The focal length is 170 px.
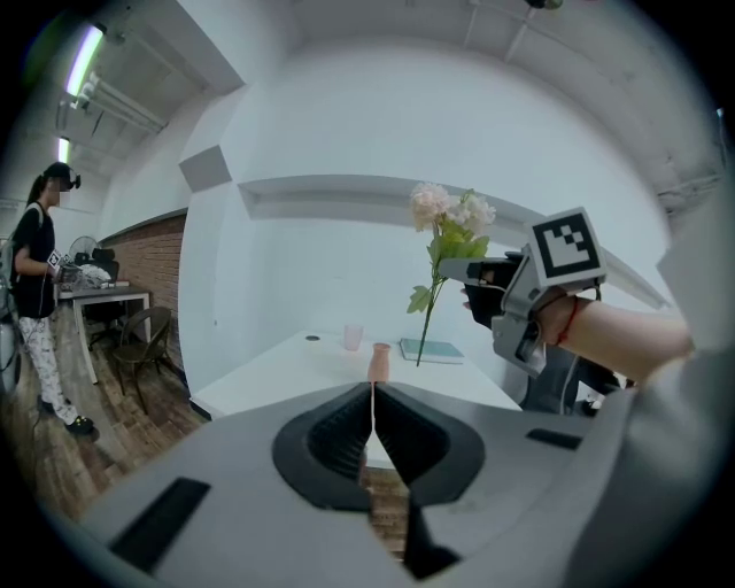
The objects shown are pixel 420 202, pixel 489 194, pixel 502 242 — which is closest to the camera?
pixel 420 202

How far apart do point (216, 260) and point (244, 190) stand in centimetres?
41.5

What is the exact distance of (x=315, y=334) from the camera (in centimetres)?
80.7

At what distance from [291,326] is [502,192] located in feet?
4.013

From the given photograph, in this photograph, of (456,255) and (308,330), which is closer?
(456,255)

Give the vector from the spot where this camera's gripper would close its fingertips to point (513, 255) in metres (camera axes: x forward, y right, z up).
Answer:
(0.024, 0.129, 0.090)

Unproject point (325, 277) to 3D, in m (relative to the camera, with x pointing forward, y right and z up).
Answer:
(0.837, -0.213, 0.080)

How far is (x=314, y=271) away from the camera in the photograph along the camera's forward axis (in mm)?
840

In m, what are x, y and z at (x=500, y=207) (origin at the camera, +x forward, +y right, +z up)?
(0.669, 0.633, 0.418)

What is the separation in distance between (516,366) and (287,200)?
1597mm

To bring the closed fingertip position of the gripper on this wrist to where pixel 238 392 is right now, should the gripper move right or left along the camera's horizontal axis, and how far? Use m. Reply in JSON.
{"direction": "left", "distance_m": 0.315}

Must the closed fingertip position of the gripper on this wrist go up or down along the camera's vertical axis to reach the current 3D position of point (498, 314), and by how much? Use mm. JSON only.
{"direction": "up", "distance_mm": 29}

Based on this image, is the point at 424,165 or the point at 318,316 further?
the point at 318,316

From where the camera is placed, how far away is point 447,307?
0.799 meters

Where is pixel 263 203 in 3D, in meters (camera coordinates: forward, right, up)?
(0.847, -0.608, 0.520)

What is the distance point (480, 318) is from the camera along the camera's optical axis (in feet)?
0.688

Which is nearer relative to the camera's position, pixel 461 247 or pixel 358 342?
pixel 461 247

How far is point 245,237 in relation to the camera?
2.739ft

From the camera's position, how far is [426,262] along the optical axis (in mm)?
796

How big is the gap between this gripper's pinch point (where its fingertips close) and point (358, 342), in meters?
0.607

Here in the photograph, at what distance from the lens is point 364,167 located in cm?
64.0

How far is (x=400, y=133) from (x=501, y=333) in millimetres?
902

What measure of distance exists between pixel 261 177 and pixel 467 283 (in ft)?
3.245

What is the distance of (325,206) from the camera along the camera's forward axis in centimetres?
81.9

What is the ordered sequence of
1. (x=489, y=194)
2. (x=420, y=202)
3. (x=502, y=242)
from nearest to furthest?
(x=420, y=202) < (x=489, y=194) < (x=502, y=242)

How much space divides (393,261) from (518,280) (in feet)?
2.288

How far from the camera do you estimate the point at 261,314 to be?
2.884 ft
